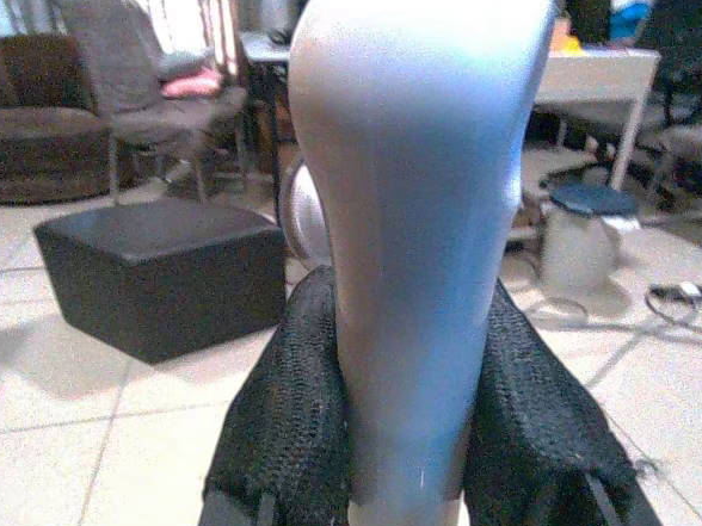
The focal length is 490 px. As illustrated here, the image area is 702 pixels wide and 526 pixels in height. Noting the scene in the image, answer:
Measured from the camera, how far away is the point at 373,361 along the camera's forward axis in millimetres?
62

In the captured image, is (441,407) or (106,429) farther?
(106,429)

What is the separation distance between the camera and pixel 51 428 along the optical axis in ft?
3.16

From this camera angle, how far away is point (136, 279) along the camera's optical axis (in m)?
1.00

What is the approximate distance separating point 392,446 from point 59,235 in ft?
3.98

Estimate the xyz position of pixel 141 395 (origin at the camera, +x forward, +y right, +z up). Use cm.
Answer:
(103.8, -44.4, -28.1)

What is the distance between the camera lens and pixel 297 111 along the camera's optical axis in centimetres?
6.2

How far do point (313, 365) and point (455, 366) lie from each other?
0.02 metres

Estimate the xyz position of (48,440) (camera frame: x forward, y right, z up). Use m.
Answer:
(0.940, -0.581, -0.342)

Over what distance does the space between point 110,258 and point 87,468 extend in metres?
0.40

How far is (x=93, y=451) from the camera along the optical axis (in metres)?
0.92

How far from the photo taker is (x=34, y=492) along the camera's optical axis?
2.794ft

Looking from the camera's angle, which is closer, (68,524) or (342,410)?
(342,410)

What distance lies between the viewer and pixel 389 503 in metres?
0.07

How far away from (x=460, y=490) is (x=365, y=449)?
0.02 meters

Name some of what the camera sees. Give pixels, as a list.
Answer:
- broom handle (416, 270)

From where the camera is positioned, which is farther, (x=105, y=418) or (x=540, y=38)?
(x=105, y=418)

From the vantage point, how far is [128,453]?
91.6 cm
